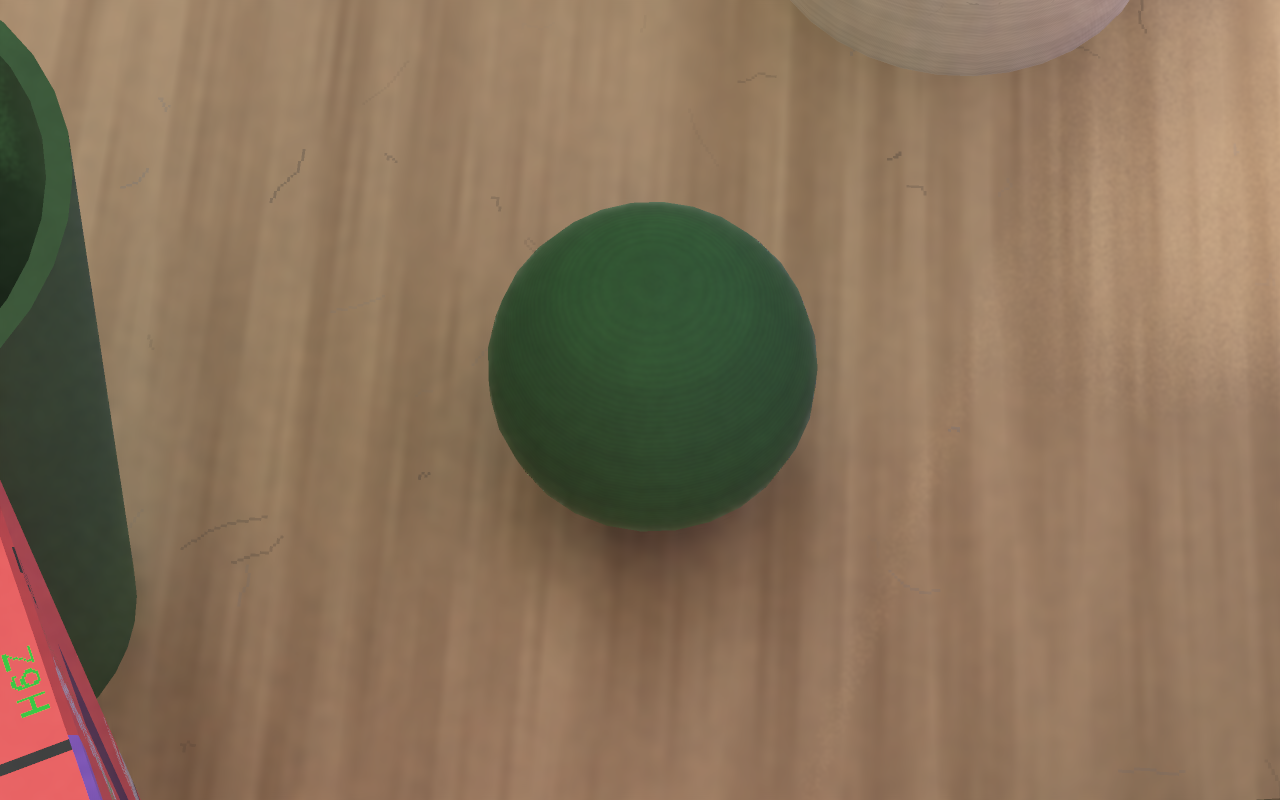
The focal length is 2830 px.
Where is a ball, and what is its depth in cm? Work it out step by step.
Location: (652, 366)
Edge pixels: (488, 366), (816, 366)
Size in the image = 816 - 488 = 328 px
Real size ~ 4.6 cm
Depth = focal length * real size / size in the image = 2830 * 4.6 / 328 = 39.7 cm
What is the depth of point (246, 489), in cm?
42.7
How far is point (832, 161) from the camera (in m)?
0.46
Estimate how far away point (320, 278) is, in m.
0.45
